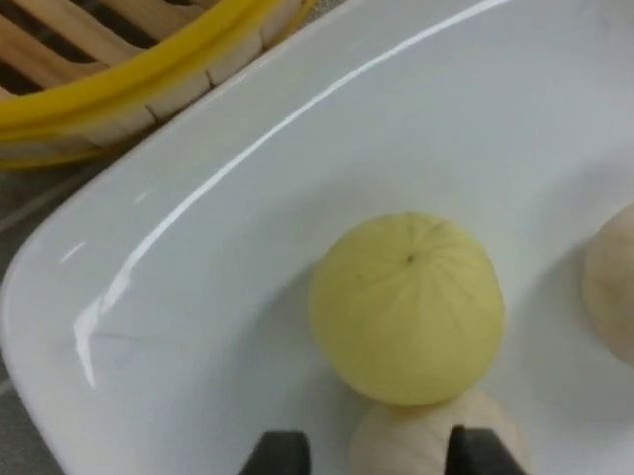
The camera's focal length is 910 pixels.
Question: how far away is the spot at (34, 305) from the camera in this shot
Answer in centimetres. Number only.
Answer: 24.4

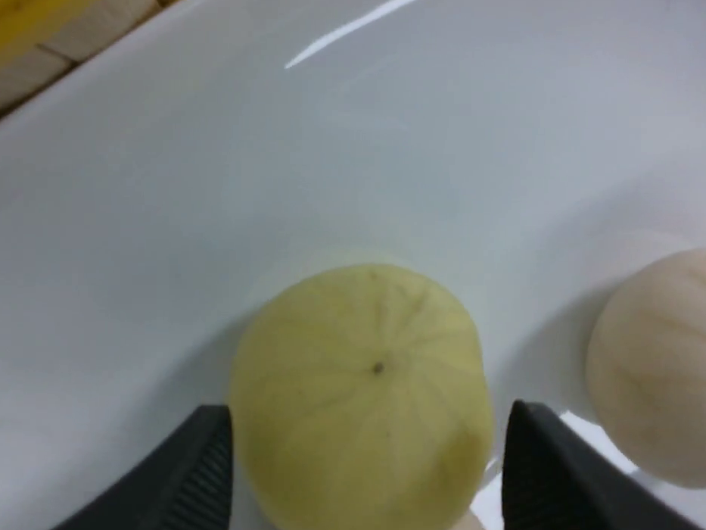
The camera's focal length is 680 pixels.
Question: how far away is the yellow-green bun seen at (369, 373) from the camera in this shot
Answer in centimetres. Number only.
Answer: 11.3

